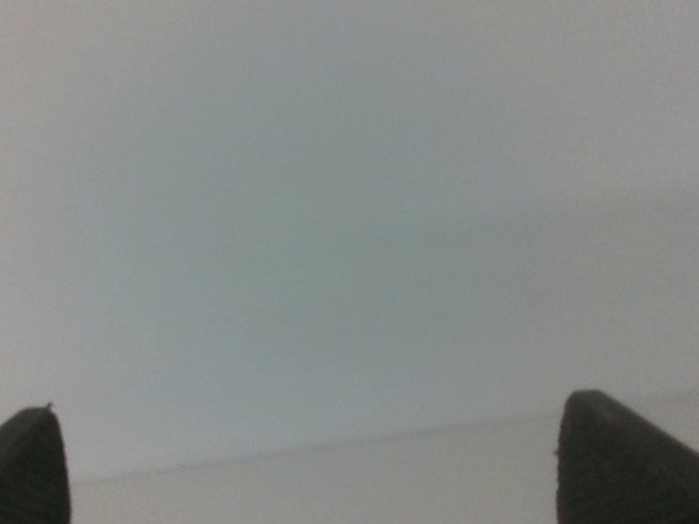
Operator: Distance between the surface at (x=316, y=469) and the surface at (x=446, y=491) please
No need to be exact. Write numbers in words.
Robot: ten centimetres
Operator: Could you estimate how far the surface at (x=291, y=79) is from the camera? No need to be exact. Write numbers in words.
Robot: fifty-five centimetres
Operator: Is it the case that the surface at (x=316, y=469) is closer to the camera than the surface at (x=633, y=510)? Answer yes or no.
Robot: no
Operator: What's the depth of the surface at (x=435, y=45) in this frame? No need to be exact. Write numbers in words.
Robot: fifty-six centimetres
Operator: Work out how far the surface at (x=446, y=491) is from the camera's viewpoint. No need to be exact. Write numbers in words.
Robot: sixty-one centimetres
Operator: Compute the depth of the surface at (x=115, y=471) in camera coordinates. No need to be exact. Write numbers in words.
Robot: sixty-four centimetres
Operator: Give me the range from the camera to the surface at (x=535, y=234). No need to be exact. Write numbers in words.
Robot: sixty-two centimetres
